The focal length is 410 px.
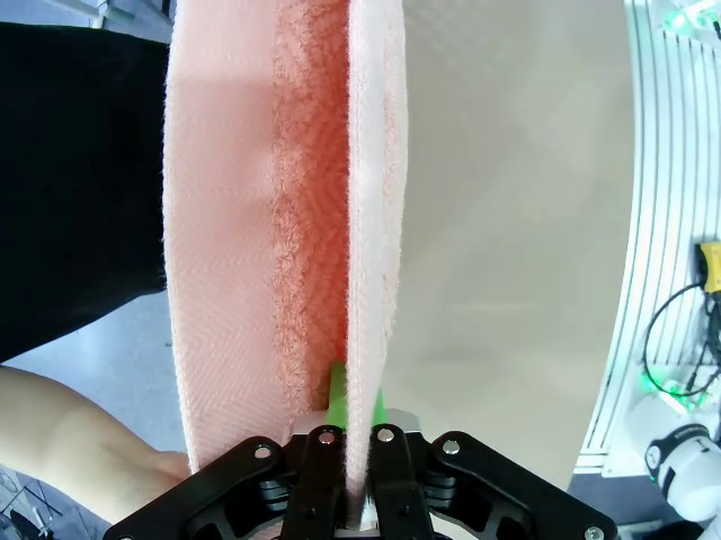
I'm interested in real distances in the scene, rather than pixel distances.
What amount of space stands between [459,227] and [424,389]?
0.21 meters

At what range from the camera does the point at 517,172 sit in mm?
442

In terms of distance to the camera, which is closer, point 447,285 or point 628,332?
point 447,285

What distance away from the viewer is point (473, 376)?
1.635 ft

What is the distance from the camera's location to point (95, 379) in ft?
5.64

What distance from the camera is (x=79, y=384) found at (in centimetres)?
175.7

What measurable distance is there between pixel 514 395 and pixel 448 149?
32.2 centimetres

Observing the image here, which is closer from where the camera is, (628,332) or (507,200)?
(507,200)

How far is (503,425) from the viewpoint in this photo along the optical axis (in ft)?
1.66

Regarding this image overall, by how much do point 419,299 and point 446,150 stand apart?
0.18 meters

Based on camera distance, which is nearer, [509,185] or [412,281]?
[509,185]

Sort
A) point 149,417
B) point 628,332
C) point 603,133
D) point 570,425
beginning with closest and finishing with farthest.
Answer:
point 603,133, point 570,425, point 628,332, point 149,417

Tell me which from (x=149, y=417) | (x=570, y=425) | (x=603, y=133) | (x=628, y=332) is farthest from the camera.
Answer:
(x=149, y=417)

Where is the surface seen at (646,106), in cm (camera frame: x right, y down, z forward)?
(46.4, -27.6, 50.5)

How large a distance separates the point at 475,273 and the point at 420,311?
0.08 m

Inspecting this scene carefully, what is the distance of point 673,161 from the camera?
1.689ft

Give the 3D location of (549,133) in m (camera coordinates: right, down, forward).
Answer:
(0.223, -0.169, 0.426)

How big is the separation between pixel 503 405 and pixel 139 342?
63.29 inches

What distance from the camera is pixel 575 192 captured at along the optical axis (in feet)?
1.43

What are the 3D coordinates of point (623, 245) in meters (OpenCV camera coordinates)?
(0.328, -0.038, 0.434)

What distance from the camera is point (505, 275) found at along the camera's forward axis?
46.8cm

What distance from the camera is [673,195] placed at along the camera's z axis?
0.53 metres

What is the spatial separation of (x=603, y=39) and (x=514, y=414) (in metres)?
0.51
